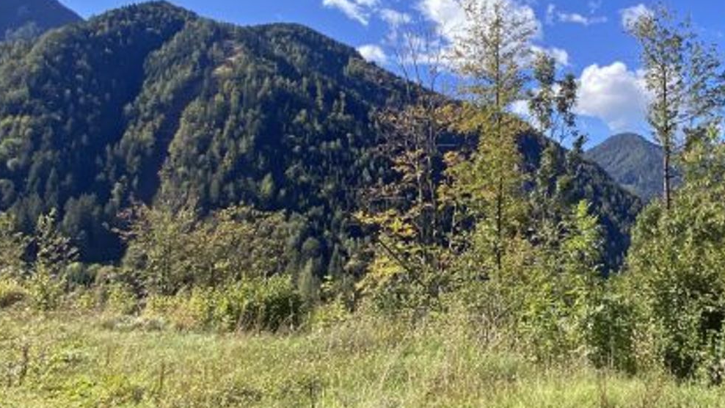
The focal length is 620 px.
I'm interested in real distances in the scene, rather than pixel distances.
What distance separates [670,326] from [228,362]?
5520 millimetres

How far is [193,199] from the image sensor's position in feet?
90.5

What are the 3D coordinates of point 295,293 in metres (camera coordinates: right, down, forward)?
(-1.15, 1.69, 12.31)

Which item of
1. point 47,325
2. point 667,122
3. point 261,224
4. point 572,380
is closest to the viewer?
point 572,380

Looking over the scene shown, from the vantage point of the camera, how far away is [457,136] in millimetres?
17900

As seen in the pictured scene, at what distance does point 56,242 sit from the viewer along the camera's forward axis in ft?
47.6

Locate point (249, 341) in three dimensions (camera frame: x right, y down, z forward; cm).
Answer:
(-136, 176, 850)

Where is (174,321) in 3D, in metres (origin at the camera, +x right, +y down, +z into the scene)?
(-3.25, 2.12, 12.29)

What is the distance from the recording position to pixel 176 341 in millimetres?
9343

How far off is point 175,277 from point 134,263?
20.5 ft

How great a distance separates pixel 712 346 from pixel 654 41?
19511 millimetres

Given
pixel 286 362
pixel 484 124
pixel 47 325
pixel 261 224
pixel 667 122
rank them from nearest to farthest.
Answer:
pixel 286 362
pixel 47 325
pixel 484 124
pixel 667 122
pixel 261 224

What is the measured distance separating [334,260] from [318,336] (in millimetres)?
57152

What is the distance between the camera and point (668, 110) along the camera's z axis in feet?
77.0

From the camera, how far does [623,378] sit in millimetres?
6159

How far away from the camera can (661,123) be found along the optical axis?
2365 centimetres

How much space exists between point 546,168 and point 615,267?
6.15 m

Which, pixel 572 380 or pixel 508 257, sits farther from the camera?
pixel 508 257

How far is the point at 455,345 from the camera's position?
7048 mm

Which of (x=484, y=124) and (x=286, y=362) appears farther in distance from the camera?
(x=484, y=124)

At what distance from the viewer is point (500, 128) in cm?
1577

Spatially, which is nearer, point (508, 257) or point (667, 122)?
point (508, 257)

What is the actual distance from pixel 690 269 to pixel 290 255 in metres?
26.9
